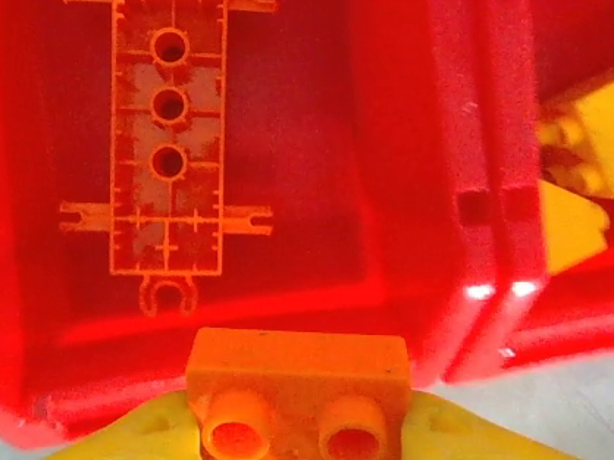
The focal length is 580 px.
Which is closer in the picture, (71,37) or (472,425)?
(472,425)

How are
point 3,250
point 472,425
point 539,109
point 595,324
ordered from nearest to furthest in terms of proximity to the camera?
point 472,425
point 3,250
point 595,324
point 539,109

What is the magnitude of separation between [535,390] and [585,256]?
63 millimetres

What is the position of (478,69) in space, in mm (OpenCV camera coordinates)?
(34, -32, 114)

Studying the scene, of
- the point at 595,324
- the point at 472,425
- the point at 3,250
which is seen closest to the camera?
the point at 472,425

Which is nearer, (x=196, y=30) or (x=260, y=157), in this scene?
(x=196, y=30)

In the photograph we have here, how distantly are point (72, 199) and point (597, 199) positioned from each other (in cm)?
17.3

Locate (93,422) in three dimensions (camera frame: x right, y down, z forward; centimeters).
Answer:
(-5.7, 5.1, 15.2)

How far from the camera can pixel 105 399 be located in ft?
0.480

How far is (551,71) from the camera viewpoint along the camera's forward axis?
0.194 meters

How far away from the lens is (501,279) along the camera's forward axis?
118 millimetres

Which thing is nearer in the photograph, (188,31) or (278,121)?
(188,31)

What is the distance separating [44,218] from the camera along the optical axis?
167mm

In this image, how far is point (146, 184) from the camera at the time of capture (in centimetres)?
16.2

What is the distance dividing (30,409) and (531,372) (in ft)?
0.536

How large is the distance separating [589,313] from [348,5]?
11.2 centimetres

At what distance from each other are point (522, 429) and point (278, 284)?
0.105 meters

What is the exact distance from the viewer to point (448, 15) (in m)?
0.112

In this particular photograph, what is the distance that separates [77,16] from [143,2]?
1.14 inches

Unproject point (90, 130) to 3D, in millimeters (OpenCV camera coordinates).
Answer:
(-67, -31, 175)

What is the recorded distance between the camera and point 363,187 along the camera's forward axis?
181mm

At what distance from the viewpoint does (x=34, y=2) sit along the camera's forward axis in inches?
6.66

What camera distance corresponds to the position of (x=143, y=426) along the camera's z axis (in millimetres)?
79
